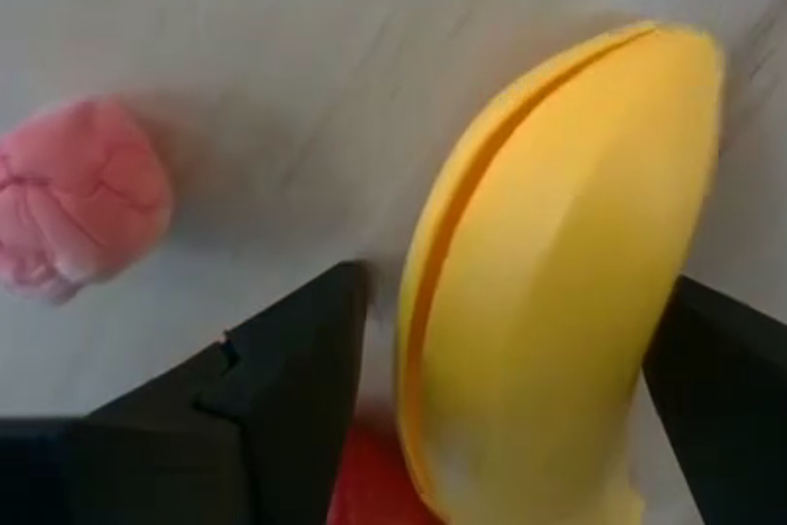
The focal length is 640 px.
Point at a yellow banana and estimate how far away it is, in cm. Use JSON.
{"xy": [562, 271], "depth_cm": 7.7}
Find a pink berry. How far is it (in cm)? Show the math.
Position in the image: (67, 196)
Opposite edges: (18, 126), (110, 274)
Size in pixels = √((110 − 18)² + (274 − 126)²) = 174 px
Physical size ≈ 2.3 cm
Depth = focal length × physical size ÷ size in pixels = 640 × 2.3 ÷ 174 = 8.5 cm
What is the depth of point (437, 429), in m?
0.09
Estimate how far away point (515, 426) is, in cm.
8.2
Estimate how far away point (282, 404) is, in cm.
6.6
